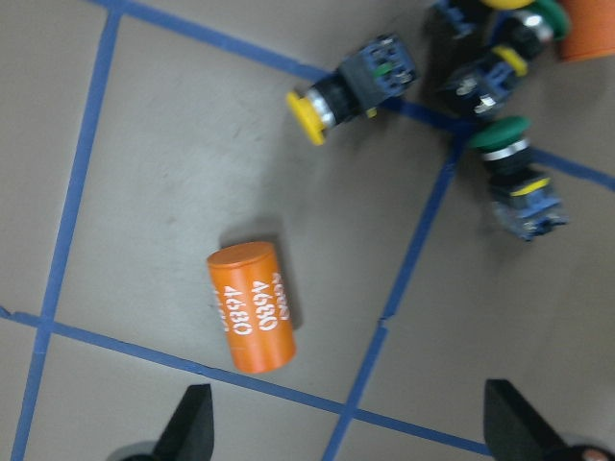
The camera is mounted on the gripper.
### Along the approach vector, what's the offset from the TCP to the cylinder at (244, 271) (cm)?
13.0 cm

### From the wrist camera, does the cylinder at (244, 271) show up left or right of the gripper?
Left

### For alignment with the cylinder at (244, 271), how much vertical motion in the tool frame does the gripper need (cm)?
Up 1.8 cm

